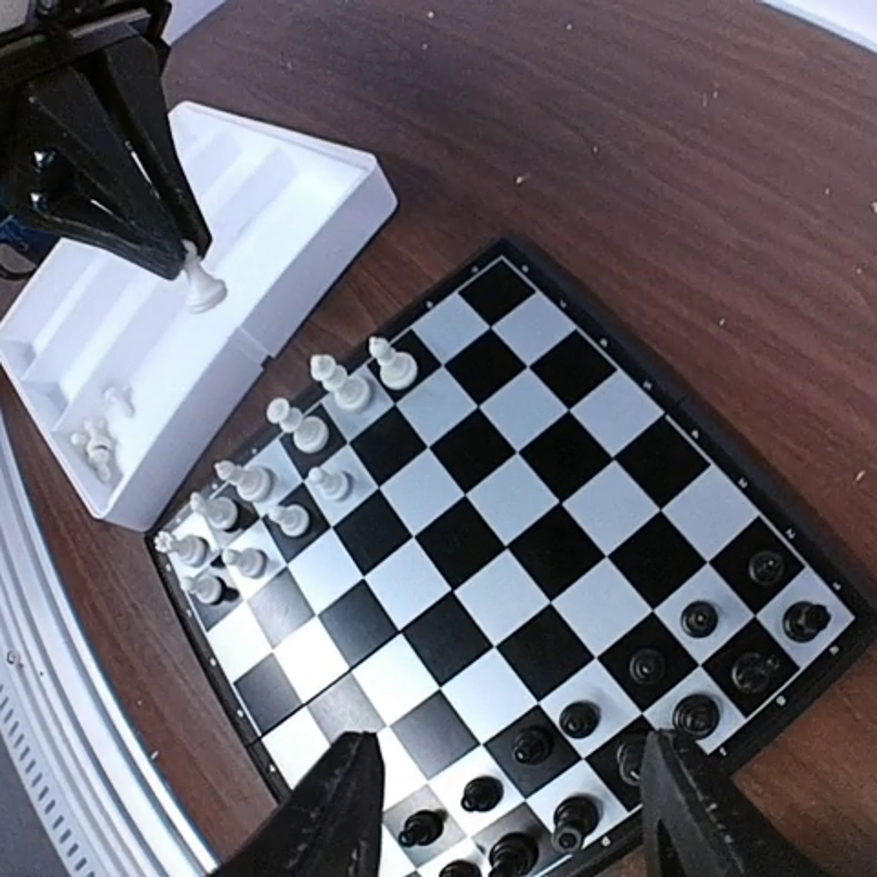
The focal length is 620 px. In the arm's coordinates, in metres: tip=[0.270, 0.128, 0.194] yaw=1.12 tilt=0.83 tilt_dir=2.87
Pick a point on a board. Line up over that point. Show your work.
Board: at (536, 519)
Spot straight below the gripper: (590, 713)
Gap right in the picture ~ -0.021 m
Gap up in the picture ~ 0.087 m
Picture right, in the arm's axes = (cos(yaw), sin(yaw)) = (cos(1.12), sin(1.12)) = (0.436, 0.900)
Picture up, in the arm's axes = (-sin(yaw), cos(yaw)) = (-0.900, 0.436)
Move = gap right * picture right + gap up * picture up = -0.021 * (0.436, 0.900) + 0.087 * (-0.900, 0.436) = (-0.087, 0.019) m
New position = tip + move = (0.270, 0.128) + (-0.087, 0.019) = (0.183, 0.147) m
Distance to move = sqrt((-0.087)**2 + 0.019**2) = 0.089 m
Lined up before moving (within 0.02 m)? 0.089 >= 0.02, so no
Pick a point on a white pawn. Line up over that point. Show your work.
White pawn: at (251, 479)
Spot straight below the gripper: (590, 713)
Gap right in the picture ~ -0.172 m
Gap up in the picture ~ 0.116 m
Picture right, in the arm's axes = (cos(yaw), sin(yaw)) = (cos(1.12), sin(1.12)) = (0.436, 0.900)
Picture up, in the arm's axes = (-sin(yaw), cos(yaw)) = (-0.900, 0.436)
Move = gap right * picture right + gap up * picture up = -0.172 * (0.436, 0.900) + 0.116 * (-0.900, 0.436) = (-0.179, -0.104) m
New position = tip + move = (0.270, 0.128) + (-0.179, -0.104) = (0.091, 0.024) m
Distance to move = sqrt((-0.179)**2 + (-0.104)**2) = 0.207 m
Lined up before moving (within 0.02 m)? 0.207 >= 0.02, so no
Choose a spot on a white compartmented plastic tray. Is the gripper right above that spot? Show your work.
White compartmented plastic tray: at (293, 201)
Spot straight below the gripper: (590, 713)
Gap right in the picture ~ -0.189 m
Gap up in the picture ~ 0.330 m
Picture right, in the arm's axes = (cos(yaw), sin(yaw)) = (cos(1.12), sin(1.12)) = (0.436, 0.900)
Picture up, in the arm's axes = (-sin(yaw), cos(yaw)) = (-0.900, 0.436)
Move = gap right * picture right + gap up * picture up = -0.189 * (0.436, 0.900) + 0.330 * (-0.900, 0.436) = (-0.379, -0.026) m
New position = tip + move = (0.270, 0.128) + (-0.379, -0.026) = (-0.109, 0.102) m
Distance to move = sqrt((-0.379)**2 + (-0.026)**2) = 0.380 m
Lined up (within 0.02 m)? 0.380 >= 0.02, so no
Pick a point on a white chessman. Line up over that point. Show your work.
White chessman: at (307, 430)
Spot straight below the gripper: (590, 713)
Gap right in the picture ~ -0.139 m
Gap up in the picture ~ 0.140 m
Picture right, in the arm's axes = (cos(yaw), sin(yaw)) = (cos(1.12), sin(1.12)) = (0.436, 0.900)
Picture up, in the arm's axes = (-sin(yaw), cos(yaw)) = (-0.900, 0.436)
Move = gap right * picture right + gap up * picture up = -0.139 * (0.436, 0.900) + 0.140 * (-0.900, 0.436) = (-0.187, -0.064) m
New position = tip + move = (0.270, 0.128) + (-0.187, -0.064) = (0.083, 0.064) m
Distance to move = sqrt((-0.187)**2 + (-0.064)**2) = 0.198 m
Lined up before moving (within 0.02 m)? 0.198 >= 0.02, so no
